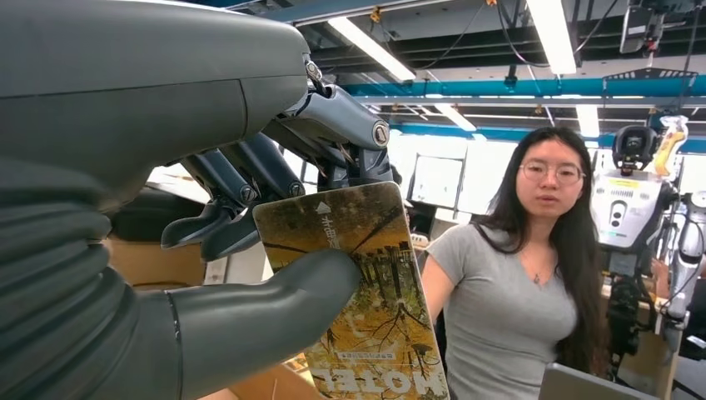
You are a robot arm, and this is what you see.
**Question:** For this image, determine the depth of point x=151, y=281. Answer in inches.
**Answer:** ~35.6 inches

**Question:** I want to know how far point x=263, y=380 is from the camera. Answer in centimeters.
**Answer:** ~38.8 centimeters

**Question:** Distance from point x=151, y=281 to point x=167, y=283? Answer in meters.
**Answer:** ~0.042 meters

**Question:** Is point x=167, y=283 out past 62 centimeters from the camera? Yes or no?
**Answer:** yes

